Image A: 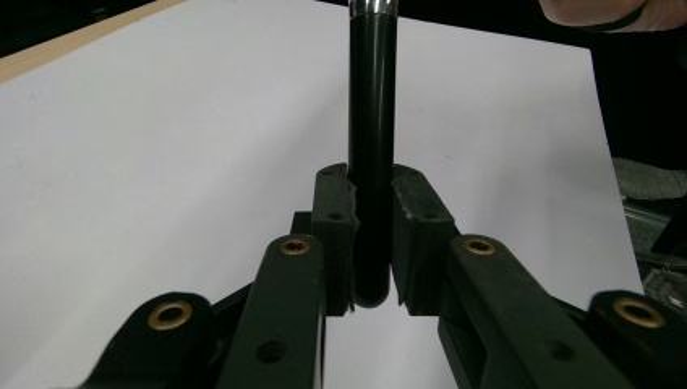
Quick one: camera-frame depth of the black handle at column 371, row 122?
90 mm
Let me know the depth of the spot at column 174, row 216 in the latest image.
212 mm
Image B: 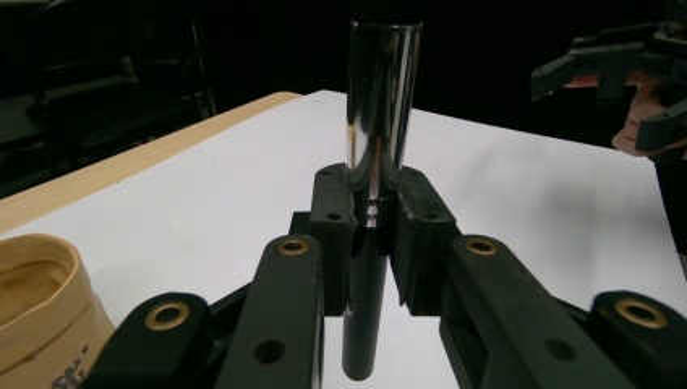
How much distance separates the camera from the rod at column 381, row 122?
82 mm
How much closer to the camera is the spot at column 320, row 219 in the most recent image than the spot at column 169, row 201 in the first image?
140 mm
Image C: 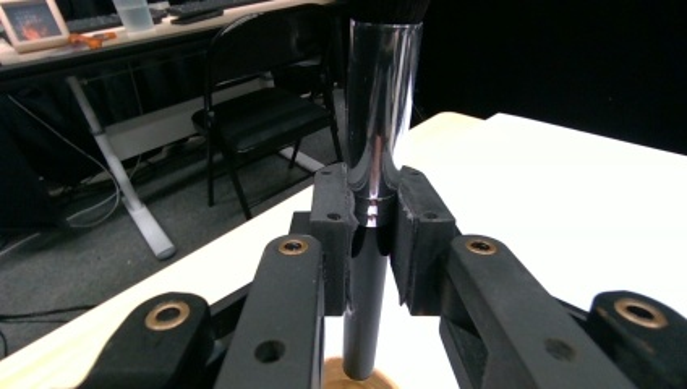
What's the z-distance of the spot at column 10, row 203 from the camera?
1237 mm
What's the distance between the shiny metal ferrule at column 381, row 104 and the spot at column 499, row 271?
43 mm
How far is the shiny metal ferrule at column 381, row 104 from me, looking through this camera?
79 mm
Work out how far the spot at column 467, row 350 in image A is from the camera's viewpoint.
69 mm
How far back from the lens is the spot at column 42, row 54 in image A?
386 mm
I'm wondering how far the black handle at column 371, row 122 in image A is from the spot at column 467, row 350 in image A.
56 mm
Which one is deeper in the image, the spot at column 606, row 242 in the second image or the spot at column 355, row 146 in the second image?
the spot at column 606, row 242 in the second image
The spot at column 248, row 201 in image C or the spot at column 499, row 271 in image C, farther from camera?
the spot at column 248, row 201 in image C
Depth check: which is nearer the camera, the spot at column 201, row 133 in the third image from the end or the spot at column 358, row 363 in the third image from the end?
the spot at column 358, row 363 in the third image from the end
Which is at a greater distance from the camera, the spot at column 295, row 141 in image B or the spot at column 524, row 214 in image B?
the spot at column 295, row 141 in image B
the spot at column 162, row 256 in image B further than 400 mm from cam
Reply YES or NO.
NO
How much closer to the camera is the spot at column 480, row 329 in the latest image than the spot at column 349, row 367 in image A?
96 mm
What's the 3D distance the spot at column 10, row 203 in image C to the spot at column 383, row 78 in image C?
1662 mm
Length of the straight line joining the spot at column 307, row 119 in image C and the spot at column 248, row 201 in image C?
509 mm
